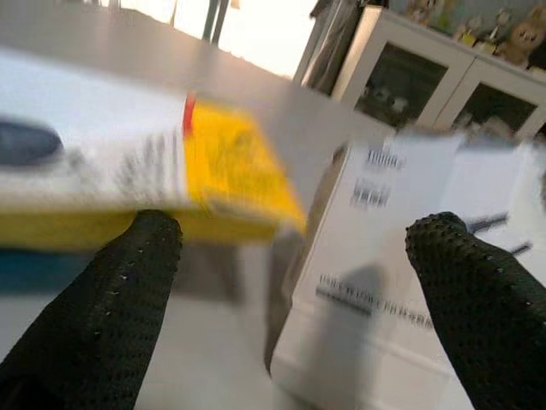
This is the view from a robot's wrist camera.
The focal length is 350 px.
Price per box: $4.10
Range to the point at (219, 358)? 12.5cm
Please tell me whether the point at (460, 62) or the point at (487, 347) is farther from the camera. The point at (460, 62)
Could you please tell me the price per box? $4.10 per box
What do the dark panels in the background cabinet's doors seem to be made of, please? They seem to be made of glass.
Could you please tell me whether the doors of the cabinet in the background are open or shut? The cabinet doors appear to be shut.
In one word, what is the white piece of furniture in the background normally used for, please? Storage
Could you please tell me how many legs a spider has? Eight legs
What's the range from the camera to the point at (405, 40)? 97.5cm
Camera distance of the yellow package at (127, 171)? 11.4cm
